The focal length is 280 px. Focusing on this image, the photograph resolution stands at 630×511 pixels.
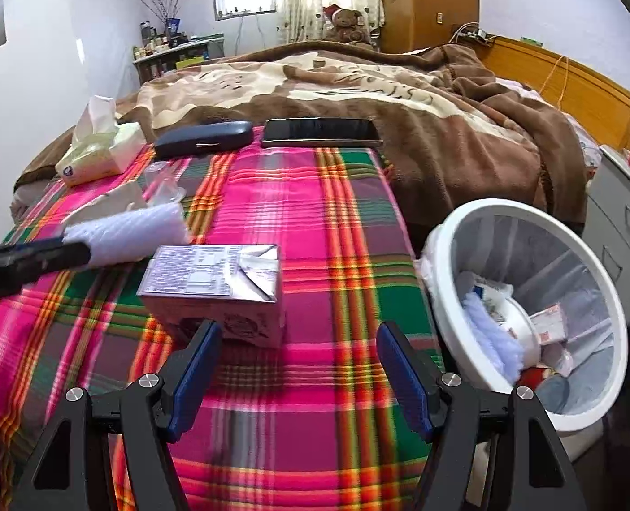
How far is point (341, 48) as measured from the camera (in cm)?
116.6

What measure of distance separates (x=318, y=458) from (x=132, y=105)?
1.015 meters

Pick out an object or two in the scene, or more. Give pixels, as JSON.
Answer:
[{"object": "bed", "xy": [347, 93]}]

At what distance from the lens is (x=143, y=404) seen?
59 mm

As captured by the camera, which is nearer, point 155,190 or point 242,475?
point 242,475

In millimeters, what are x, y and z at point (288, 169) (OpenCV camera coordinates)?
(-28, -93, 290)

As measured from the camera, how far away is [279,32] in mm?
1851

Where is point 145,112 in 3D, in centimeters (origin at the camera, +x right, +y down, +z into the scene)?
(-42.1, -36.7, 53.5)

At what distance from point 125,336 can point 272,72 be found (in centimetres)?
110.5

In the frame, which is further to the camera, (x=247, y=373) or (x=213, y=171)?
(x=213, y=171)

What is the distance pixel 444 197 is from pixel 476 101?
47.7 centimetres

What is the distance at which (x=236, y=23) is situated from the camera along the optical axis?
69.30 inches

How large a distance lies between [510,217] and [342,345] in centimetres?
24.2

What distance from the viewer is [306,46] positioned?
1175 millimetres

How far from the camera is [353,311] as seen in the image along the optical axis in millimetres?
172

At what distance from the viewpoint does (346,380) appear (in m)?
0.142

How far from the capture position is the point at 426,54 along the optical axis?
113.6cm

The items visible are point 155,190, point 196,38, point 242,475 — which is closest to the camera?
point 242,475
